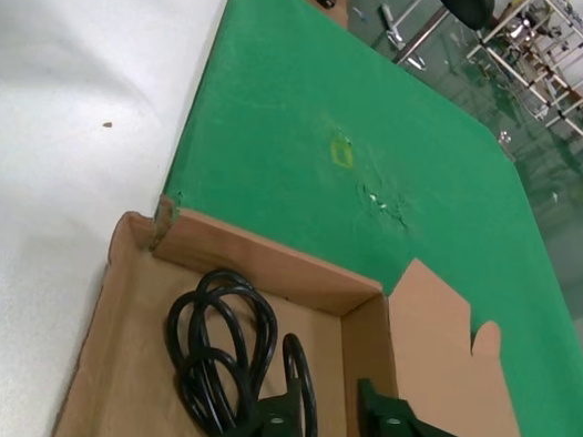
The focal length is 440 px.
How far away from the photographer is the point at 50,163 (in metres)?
0.310

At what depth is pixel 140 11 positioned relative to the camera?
1.484 feet

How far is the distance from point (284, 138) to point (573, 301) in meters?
2.885

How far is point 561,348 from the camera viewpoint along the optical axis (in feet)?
1.849

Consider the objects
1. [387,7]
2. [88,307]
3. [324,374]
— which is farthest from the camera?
[387,7]

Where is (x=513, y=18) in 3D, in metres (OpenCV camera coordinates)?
(2.147, -1.934, 4.184)

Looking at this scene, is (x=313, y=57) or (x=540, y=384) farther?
(x=313, y=57)

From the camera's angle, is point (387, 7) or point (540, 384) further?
point (387, 7)

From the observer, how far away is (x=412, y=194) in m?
0.556

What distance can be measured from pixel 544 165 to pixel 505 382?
12.566 ft

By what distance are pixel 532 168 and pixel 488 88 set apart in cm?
90.2

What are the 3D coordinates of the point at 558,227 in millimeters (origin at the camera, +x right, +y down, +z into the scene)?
(1971, 69, 3142)

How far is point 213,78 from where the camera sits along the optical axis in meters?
0.445

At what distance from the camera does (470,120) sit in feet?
2.646

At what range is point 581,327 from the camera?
192.2 centimetres

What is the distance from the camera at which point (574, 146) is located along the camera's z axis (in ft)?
14.630

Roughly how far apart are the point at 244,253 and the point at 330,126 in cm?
27.5

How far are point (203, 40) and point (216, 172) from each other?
0.191 m

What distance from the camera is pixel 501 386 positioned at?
451 millimetres

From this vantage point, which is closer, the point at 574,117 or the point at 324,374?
the point at 324,374

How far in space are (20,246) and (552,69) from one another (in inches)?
199.21

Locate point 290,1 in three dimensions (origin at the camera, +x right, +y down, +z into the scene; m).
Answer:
(-0.001, -0.315, 0.642)

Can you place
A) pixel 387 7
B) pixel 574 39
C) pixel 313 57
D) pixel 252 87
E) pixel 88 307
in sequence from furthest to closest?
pixel 574 39 → pixel 387 7 → pixel 313 57 → pixel 252 87 → pixel 88 307
